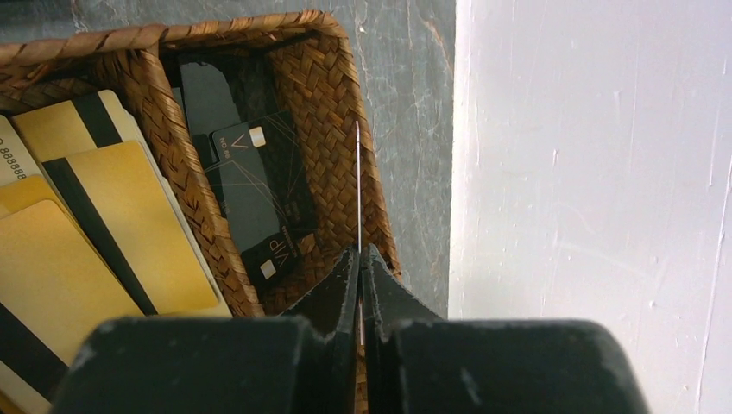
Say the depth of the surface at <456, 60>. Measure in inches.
16.5
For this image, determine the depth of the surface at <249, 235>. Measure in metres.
0.223
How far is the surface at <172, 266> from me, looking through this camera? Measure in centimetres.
17.4
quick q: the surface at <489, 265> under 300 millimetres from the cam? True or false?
false
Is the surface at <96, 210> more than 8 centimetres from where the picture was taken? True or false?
true
